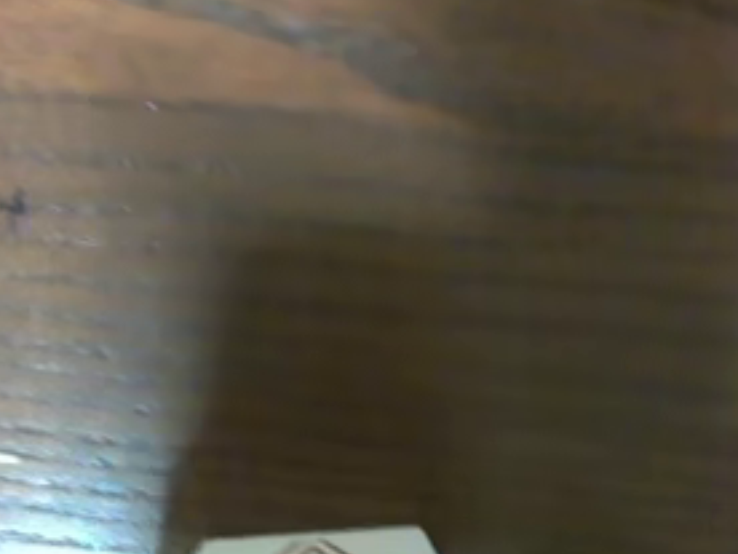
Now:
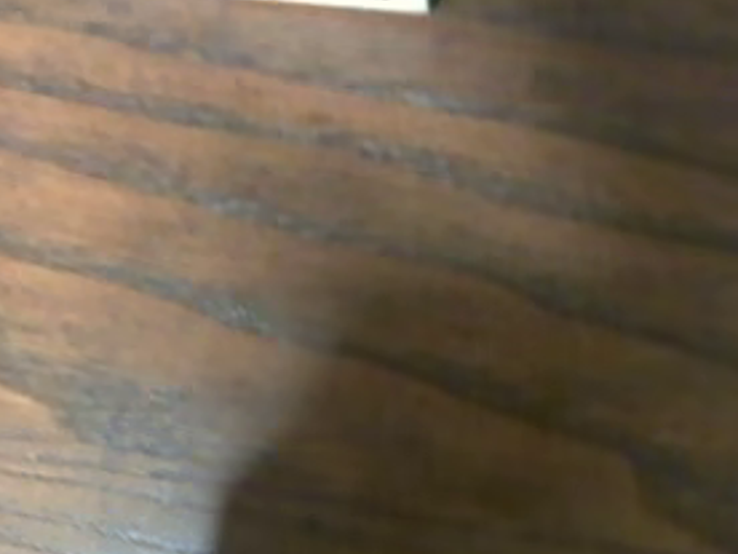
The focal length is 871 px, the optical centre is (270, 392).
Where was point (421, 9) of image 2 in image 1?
out of view
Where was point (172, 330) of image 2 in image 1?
out of view
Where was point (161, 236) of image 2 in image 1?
out of view
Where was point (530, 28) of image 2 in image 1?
out of view
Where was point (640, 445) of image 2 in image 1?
out of view
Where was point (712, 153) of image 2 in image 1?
out of view
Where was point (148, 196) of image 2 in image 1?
out of view
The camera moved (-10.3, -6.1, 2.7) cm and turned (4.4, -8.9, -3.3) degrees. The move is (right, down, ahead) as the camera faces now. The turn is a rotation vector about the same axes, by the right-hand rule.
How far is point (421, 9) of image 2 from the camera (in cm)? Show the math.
Match in image 1: out of view, so can't triangulate
Depth ≈ 11.5 cm
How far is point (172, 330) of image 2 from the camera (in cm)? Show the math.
Match in image 1: out of view, so can't triangulate
Depth ≈ 12.4 cm
